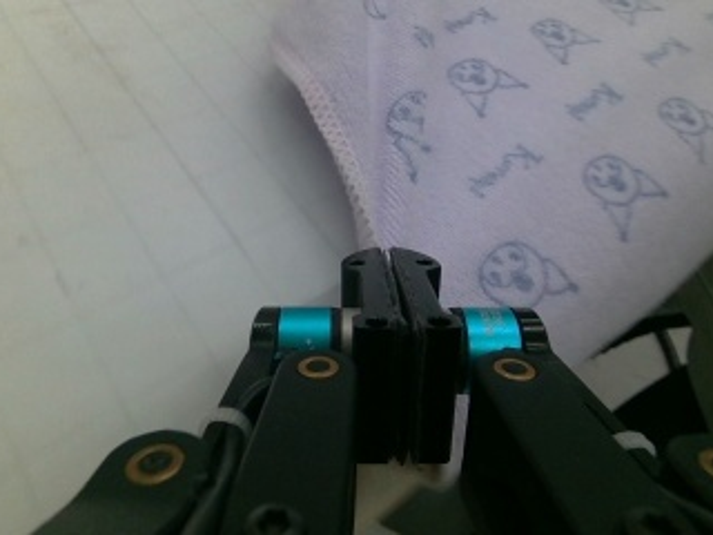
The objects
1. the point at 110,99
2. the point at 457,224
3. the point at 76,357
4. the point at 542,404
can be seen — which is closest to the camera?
the point at 542,404

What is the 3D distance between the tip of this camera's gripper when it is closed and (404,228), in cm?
1.8

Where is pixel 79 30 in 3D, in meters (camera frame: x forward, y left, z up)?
(0.161, 0.095, 0.081)

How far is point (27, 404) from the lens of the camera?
0.095 metres

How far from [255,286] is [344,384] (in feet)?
0.191

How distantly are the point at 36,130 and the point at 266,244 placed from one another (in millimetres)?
75

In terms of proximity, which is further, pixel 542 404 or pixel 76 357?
pixel 76 357

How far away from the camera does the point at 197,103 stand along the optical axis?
0.493 feet

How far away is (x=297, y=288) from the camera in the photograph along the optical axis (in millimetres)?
120

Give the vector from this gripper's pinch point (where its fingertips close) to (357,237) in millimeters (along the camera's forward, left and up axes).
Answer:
(5, 5, 15)

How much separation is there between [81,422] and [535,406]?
86 mm

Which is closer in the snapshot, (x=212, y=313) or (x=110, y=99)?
(x=212, y=313)

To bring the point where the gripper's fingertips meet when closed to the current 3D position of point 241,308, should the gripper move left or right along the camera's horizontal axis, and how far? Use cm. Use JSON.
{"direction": "left", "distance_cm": 3.3}

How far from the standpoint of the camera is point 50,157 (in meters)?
0.129

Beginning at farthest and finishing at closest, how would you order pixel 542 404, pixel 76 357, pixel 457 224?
pixel 457 224, pixel 76 357, pixel 542 404

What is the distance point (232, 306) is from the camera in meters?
0.115

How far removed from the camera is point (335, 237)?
0.126m

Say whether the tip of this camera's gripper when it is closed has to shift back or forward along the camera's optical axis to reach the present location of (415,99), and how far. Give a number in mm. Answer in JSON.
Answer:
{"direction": "forward", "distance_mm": 42}

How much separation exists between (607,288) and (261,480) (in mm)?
100

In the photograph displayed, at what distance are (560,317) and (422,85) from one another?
9.1 centimetres

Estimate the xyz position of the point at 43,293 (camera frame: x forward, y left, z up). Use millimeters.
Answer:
(108, 72, -6)

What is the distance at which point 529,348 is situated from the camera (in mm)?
78

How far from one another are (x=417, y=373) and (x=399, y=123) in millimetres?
91

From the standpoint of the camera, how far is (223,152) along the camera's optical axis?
141mm

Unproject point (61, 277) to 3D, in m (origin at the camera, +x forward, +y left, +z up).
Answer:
(0.111, 0.070, -0.002)

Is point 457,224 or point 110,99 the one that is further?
point 110,99

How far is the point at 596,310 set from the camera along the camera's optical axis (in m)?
0.114
